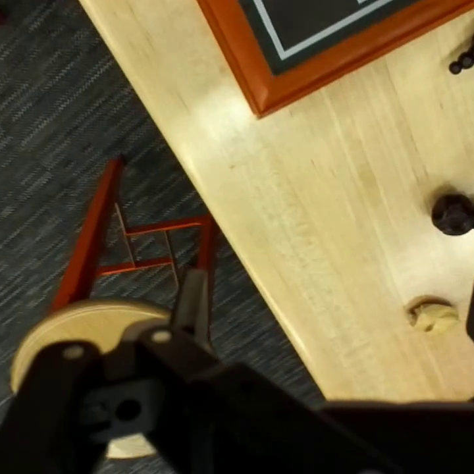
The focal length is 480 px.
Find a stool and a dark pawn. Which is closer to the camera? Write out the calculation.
Stool: at (97, 321), depth ≈ 73.4 cm
Dark pawn: at (459, 216), depth ≈ 29.2 cm
Depths: 29.2 < 73.4
Answer: dark pawn
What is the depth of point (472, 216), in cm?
29.3
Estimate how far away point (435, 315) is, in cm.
33.7
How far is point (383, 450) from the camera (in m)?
0.082
